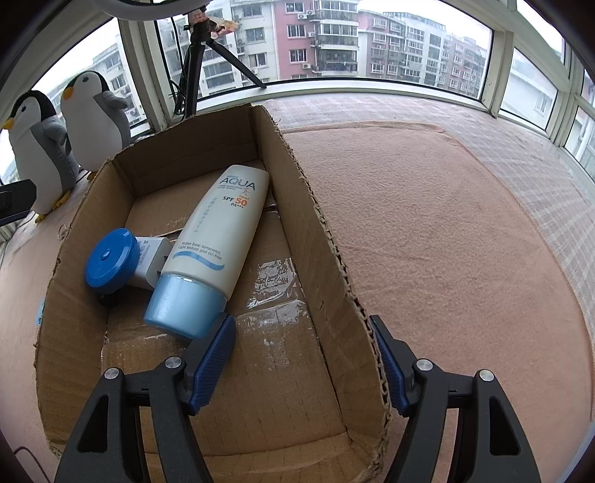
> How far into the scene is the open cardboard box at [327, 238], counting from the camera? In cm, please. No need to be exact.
8 centimetres
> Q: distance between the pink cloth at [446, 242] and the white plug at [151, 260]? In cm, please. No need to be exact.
21 centimetres
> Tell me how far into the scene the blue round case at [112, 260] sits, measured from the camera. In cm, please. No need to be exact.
11 centimetres
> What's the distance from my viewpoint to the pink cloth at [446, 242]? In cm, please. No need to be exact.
15 centimetres
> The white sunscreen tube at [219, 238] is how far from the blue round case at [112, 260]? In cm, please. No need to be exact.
8 centimetres
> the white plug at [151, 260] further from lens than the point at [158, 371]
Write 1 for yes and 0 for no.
1
